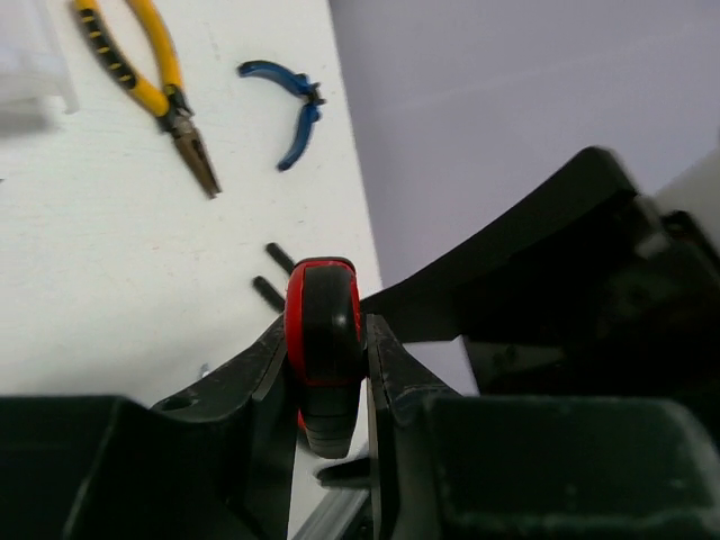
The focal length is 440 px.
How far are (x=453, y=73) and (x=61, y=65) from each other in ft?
1.864

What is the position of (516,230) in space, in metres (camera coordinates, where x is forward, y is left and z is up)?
(0.149, -0.056, 0.015)

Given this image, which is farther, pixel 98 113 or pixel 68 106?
pixel 98 113

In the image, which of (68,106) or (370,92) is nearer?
(68,106)

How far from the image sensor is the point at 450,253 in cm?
15.8

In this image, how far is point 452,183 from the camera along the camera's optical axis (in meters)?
0.682

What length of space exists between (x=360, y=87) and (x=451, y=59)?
14.8cm

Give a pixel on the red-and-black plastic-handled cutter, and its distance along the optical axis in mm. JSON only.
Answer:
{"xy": [324, 304], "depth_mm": 100}

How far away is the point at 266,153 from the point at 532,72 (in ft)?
1.315

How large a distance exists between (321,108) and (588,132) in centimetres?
36.3

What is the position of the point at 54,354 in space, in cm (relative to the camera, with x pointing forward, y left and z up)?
(25.3, 17.2, -4.7)

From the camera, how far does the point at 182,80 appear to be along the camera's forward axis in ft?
1.200

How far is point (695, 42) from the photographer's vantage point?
0.529 metres

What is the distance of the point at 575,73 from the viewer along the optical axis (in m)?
0.585

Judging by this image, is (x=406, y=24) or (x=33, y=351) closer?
(x=33, y=351)

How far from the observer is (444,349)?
0.736m

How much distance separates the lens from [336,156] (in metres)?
0.600

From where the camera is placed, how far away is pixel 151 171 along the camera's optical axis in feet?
1.074
